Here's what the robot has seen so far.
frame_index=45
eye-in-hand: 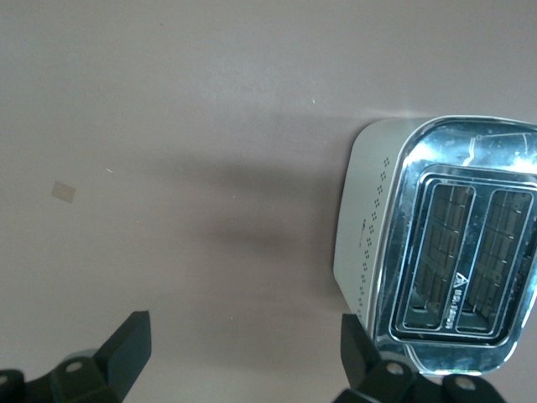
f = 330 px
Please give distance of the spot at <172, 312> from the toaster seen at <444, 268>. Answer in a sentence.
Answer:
The segment joining the spot at <172, 312> and the toaster seen at <444, 268> has a length of 15.0 in.
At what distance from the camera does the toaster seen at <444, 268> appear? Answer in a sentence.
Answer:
Judging by eye, the toaster seen at <444, 268> is 12.1 in from the camera.
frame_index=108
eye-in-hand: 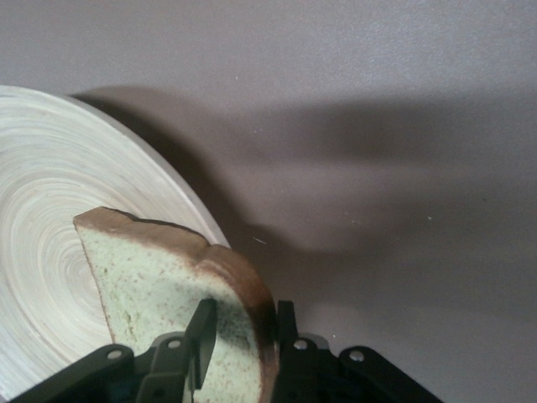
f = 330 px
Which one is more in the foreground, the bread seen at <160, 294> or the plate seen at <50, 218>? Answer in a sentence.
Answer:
Weighing the bread seen at <160, 294> against the plate seen at <50, 218> for camera distance, the nearer is the bread.
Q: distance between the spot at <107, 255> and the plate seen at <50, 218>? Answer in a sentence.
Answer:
The spot at <107, 255> and the plate seen at <50, 218> sit about 3.4 in from each other.
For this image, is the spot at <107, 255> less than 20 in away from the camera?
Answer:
Yes.
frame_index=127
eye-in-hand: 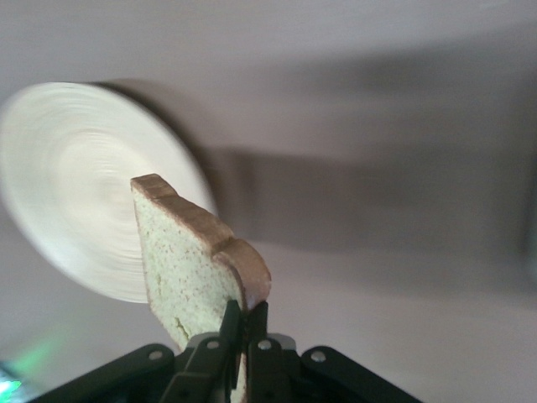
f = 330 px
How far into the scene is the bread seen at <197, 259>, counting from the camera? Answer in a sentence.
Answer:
The bread seen at <197, 259> is at a depth of 7.1 in.
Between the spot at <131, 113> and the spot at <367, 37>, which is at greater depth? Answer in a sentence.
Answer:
Of the spot at <131, 113> and the spot at <367, 37>, the one farther from the camera is the spot at <131, 113>.
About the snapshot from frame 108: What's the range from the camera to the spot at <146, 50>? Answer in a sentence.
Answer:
The estimated depth of the spot at <146, 50> from the camera is 7.5 in.
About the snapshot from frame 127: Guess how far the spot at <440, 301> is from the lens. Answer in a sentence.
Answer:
The spot at <440, 301> has a depth from the camera of 14.8 in.
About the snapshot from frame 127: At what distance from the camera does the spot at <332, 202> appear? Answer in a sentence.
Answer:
The spot at <332, 202> sits 14.0 in from the camera.
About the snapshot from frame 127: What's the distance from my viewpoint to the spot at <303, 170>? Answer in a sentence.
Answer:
The z-distance from the camera to the spot at <303, 170> is 13.7 in.
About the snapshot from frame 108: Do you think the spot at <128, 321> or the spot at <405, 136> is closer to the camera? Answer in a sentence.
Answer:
The nearer to the camera, of the spot at <128, 321> and the spot at <405, 136>, is the spot at <405, 136>.
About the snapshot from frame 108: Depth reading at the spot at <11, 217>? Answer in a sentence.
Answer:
The spot at <11, 217> appears at a camera distance of 9.5 in.
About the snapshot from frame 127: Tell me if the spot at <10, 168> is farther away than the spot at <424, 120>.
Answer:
Yes.
